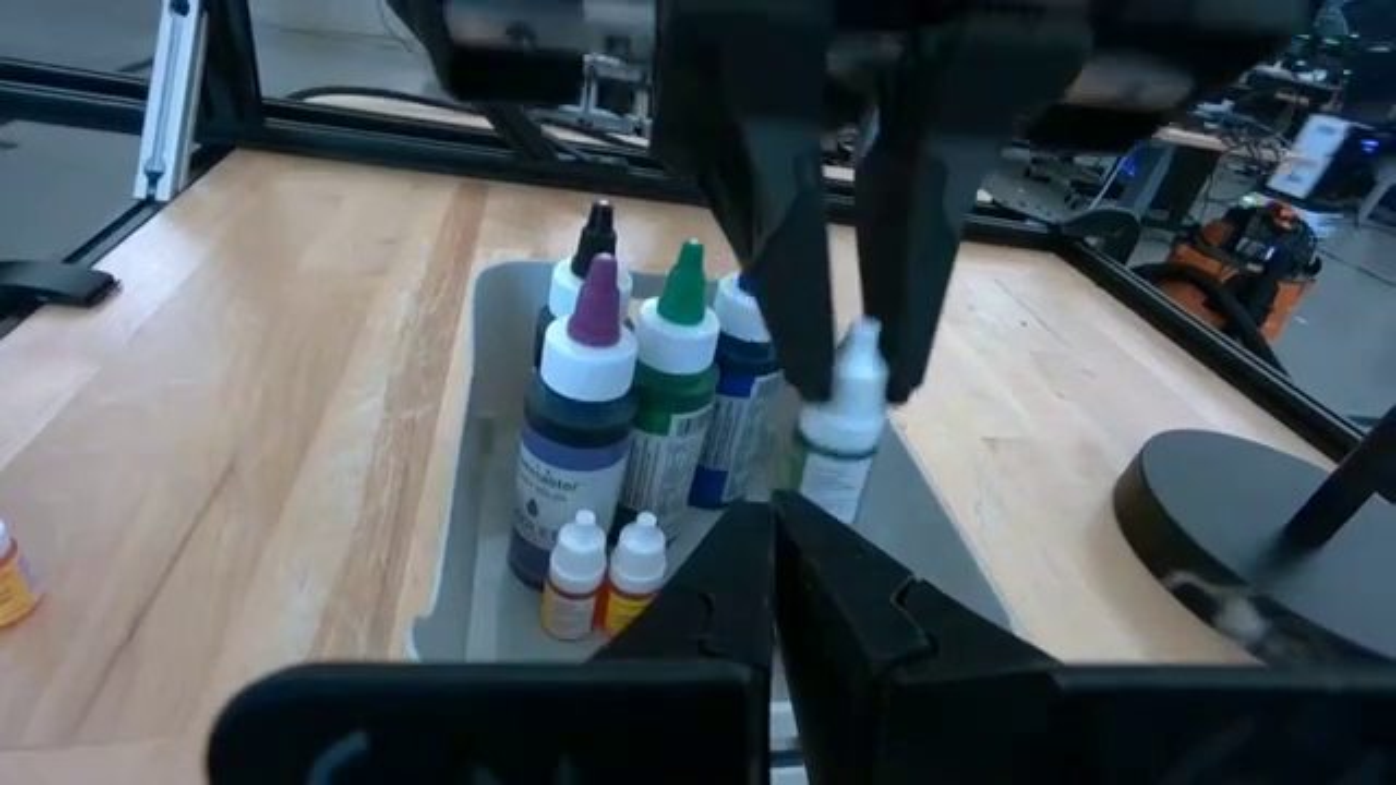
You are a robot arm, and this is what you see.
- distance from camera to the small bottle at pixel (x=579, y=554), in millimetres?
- 212 millimetres
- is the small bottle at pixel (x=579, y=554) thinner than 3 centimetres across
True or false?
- true
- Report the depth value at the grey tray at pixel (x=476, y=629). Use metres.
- 0.230 metres
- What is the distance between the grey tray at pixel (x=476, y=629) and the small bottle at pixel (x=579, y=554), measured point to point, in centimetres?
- 5.0 centimetres
